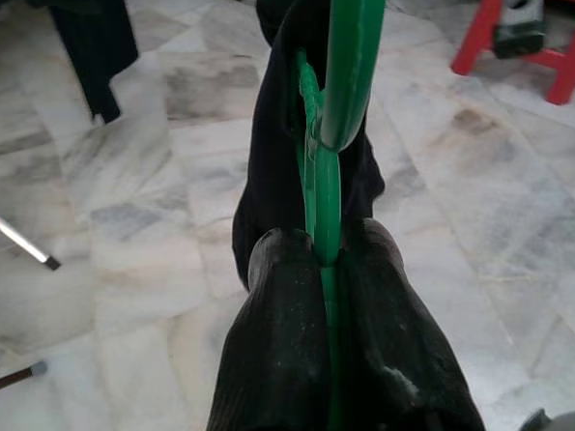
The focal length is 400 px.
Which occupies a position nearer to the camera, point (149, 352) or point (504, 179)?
point (149, 352)

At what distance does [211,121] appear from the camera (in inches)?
44.81

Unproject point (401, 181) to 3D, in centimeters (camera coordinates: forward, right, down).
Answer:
(104.4, 30.5, -9.2)

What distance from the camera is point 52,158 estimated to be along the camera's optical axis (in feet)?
3.674

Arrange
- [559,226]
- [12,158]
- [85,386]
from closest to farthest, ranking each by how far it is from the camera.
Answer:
1. [85,386]
2. [559,226]
3. [12,158]

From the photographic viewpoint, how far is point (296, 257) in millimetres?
72

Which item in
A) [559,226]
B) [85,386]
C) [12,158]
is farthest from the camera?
[12,158]

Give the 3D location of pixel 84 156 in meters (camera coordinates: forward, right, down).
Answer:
(1.113, -0.565, -0.166)

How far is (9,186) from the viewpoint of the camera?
1.077 meters

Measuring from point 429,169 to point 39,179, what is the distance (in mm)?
1058

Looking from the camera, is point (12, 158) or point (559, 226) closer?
point (559, 226)

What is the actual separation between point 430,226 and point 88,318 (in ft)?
2.698

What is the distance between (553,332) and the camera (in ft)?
2.682

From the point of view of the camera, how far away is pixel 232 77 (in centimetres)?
122.8

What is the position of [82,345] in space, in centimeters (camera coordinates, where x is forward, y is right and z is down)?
(84.3, -43.5, 27.7)

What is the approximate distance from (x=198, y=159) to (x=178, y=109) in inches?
8.49

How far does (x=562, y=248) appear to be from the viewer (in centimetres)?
91.6

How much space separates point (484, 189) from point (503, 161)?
0.371 feet

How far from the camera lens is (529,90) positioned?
117.8cm

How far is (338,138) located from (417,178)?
1036mm

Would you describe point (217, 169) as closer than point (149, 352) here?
No

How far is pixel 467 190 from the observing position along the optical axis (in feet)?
3.333

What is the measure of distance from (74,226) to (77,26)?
0.466 meters
